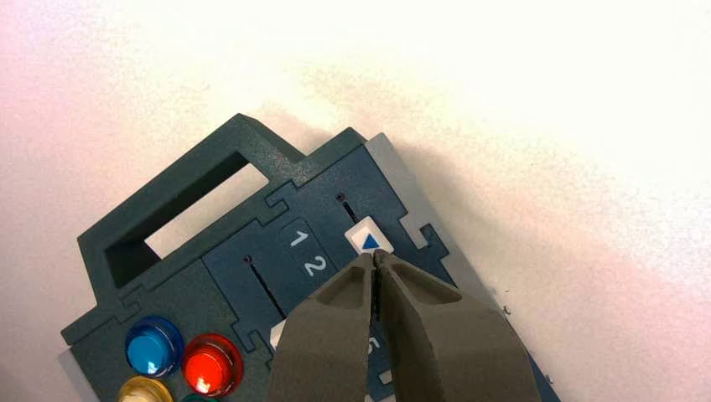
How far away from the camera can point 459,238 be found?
243 millimetres

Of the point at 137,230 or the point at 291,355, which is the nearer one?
the point at 291,355

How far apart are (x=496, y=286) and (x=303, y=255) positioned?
144 millimetres

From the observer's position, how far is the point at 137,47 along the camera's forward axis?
0.909 ft

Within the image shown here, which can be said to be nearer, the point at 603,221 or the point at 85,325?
the point at 85,325

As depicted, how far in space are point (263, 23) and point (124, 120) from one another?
0.14 metres

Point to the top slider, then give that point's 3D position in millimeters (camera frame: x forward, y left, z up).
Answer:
[368, 239], at (159, -8, -16)

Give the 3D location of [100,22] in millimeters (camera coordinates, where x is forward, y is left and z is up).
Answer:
(282, 199, 145)

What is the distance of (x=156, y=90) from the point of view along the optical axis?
276 millimetres

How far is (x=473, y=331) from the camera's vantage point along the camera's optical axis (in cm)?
7.6

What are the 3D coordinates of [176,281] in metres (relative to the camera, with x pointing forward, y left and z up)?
(0.183, 0.090, -0.041)

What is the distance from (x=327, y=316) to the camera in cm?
8.2

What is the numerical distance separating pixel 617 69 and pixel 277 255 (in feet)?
0.76

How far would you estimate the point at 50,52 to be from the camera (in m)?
0.29

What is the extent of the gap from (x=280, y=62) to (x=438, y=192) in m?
0.15

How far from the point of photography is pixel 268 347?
0.579ft

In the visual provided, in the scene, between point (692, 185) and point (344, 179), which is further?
point (692, 185)

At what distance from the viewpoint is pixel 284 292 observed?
6.80 inches
